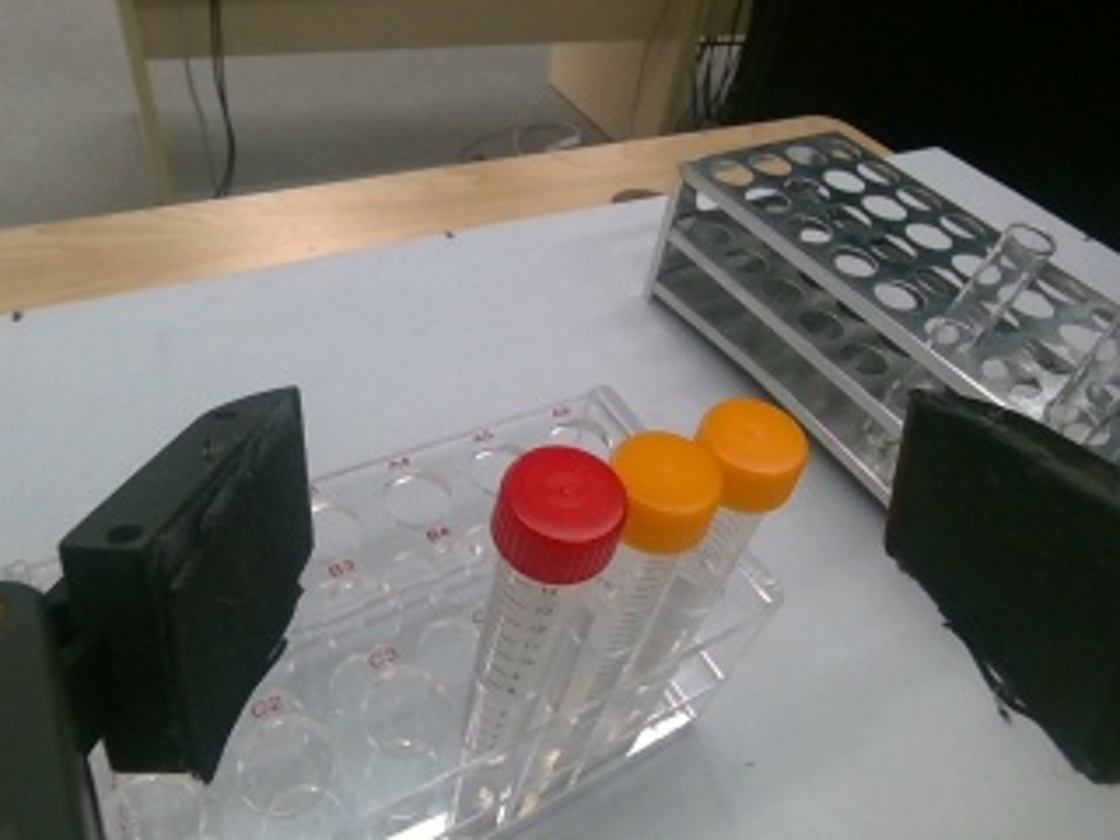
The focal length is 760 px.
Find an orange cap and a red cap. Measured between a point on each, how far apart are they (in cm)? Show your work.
Orange cap: at (750, 432), depth ~ 14.3 cm
Red cap: at (561, 498), depth ~ 12.0 cm
Gap across the image ~ 3.8 cm
Depth gap = 14.3 - 12.0 = 2.3 cm
Total distance = sqrt(gap across the image**2 + depth gap**2) = sqrt(3.8**2 + 2.3**2) = 4.4 cm
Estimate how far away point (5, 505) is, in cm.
25.2
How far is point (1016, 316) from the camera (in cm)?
27.3
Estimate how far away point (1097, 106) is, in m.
0.950
